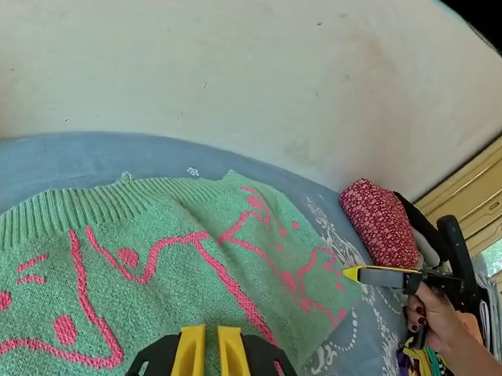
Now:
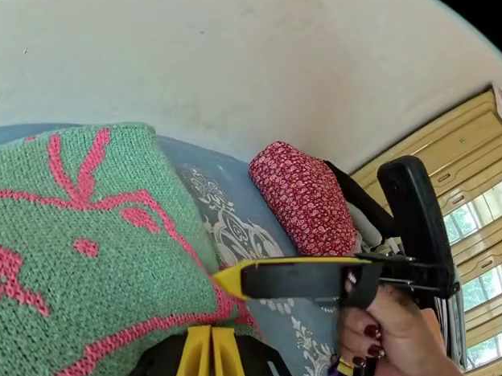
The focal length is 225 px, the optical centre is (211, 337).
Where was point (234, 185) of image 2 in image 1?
[332, 210]
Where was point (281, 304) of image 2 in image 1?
[368, 298]
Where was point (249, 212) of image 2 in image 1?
[344, 232]
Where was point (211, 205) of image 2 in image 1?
[322, 225]
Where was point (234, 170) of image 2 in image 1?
[330, 199]
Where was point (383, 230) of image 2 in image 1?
[440, 253]
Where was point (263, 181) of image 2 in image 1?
[351, 209]
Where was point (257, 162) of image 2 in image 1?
[347, 194]
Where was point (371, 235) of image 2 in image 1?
[431, 256]
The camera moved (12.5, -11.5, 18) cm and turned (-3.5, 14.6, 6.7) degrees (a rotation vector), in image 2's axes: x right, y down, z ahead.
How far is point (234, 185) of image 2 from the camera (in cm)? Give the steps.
In image 1: (332, 210)
Lens distortion: too large to triangulate
Depth by eye ~ 48.1 cm
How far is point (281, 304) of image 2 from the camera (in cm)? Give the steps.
In image 1: (368, 298)
Lens distortion: too large to triangulate
Depth by eye ~ 39.7 cm
